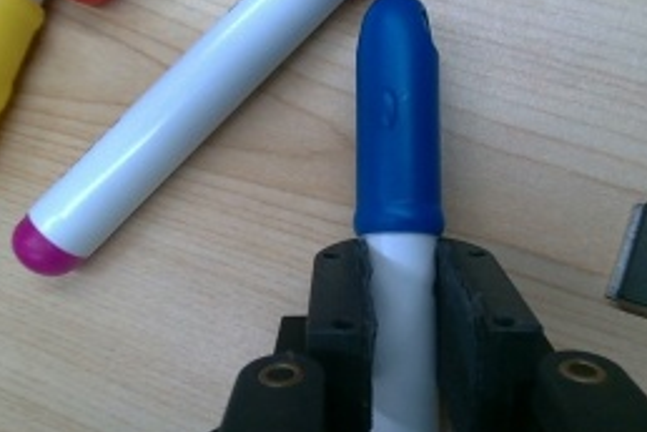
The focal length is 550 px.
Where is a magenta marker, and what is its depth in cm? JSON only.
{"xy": [81, 212], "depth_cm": 11.1}
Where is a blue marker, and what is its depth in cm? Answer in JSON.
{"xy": [397, 119], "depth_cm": 8.8}
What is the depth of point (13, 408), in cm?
12.3
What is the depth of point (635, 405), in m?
0.06
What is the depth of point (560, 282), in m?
0.11
